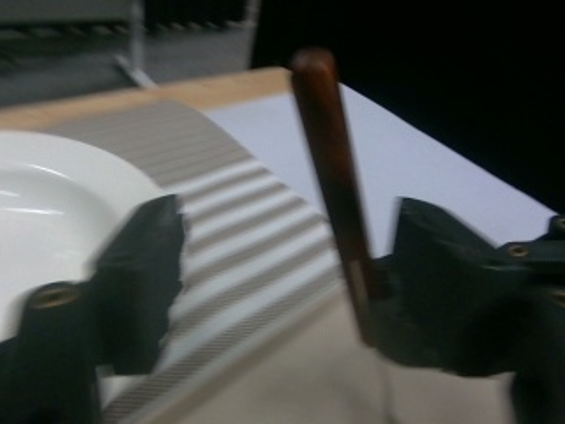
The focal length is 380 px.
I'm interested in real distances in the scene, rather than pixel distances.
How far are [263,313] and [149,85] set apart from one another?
1.606m

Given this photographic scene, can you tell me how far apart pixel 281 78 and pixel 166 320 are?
0.507 meters

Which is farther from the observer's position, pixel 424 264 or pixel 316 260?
pixel 316 260

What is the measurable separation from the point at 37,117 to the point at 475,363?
0.407 metres

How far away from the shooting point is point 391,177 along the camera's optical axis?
38.6 centimetres

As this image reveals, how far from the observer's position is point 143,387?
0.608 feet

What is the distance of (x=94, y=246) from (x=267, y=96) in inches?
13.00

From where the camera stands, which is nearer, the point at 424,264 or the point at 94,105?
the point at 424,264

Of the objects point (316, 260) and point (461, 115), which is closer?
point (316, 260)

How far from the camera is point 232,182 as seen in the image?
1.047 feet

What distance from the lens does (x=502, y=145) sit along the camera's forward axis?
751mm

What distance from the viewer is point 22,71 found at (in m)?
1.495

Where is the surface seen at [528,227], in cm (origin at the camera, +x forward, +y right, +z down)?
(37.8, 23.1, 1.4)

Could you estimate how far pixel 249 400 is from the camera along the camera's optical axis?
0.628 feet

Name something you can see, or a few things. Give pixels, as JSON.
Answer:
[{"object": "fork handle", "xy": [329, 177]}]

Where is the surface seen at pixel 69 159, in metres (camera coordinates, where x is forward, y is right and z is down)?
(0.246, -0.142, -0.035)

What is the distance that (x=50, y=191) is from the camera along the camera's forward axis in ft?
0.776

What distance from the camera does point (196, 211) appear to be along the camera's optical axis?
0.285m
